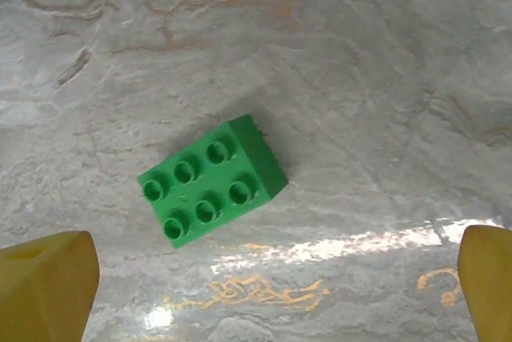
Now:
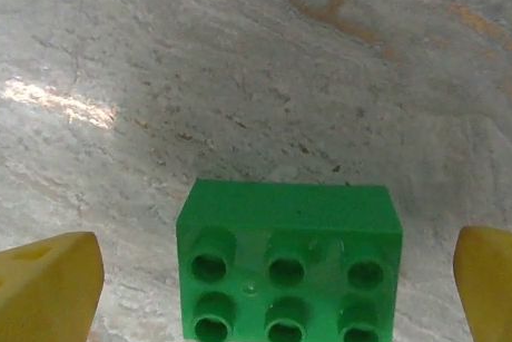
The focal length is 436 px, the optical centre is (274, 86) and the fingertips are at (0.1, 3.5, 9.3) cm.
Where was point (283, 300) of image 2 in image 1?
[201, 195]
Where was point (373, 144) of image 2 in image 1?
[227, 94]
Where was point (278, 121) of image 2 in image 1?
[180, 110]
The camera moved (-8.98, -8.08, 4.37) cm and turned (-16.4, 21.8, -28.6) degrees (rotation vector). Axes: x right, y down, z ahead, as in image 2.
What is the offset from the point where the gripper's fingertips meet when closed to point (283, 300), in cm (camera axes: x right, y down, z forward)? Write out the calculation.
In image 1: (201, 195)
Lens distortion: small
With the camera's turn undone = (201, 195) rotated by (16.4, -21.8, 28.6) degrees = (-2, -22)
Parallax in y = -22 - 300 = -322 px
Pixels from centre = -22 - 86 = -108 px
Depth = (focal length * move down - pixels from centre * move ahead) / parallax = (436 * (-8.08) - (-108) * 4.37) / (-322) = (-3522.88 - (-471.96)) / (-322) = -3050.92 / (-322) = 9.5 cm
Right of the camera = (x - centre x) * depth / focal length = (283 - 274) * 9.5 / 436 = 0.2 cm
Down from the camera = (y - centre y) * depth / focal length = (300 - 86) * 9.5 / 436 = 4.7 cm
Offset = (right, down, depth) - fingertips = (0.2, 4.7, 9.5) - (0.1, 3.5, 9.3) = (0.1, 1.2, 0.2) cm
If I closed now, would that point be between the fingertips? maybe
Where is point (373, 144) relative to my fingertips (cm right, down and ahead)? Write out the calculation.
In image 1: (227, 94)
Lens distortion: small
With the camera's turn undone = (227, 94) rotated by (16.4, -21.8, 28.6) degrees = (79, -111)
Parallax in x = 79 - 373 = -294 px
Pixels from centre = 79 - 274 = -195 px
Depth = (focal length * move right - pixels from centre * move ahead) / parallax = (436 * (-8.98) - (-195) * 4.37) / (-294) = (-3915.28 - (-852.15)) / (-294) = -3063.13 / (-294) = 10.4 cm
Right of the camera = (x - centre x) * depth / focal length = (373 - 274) * 10.4 / 436 = 2.4 cm
Down from the camera = (y - centre y) * depth / focal length = (144 - 86) * 10.4 / 436 = 1.4 cm
Offset = (right, down, depth) - fingertips = (2.4, 1.4, 10.4) - (0.1, 3.5, 9.3) = (2.3, -2.1, 1.1) cm
If I closed now, would that point be between the fingertips? no
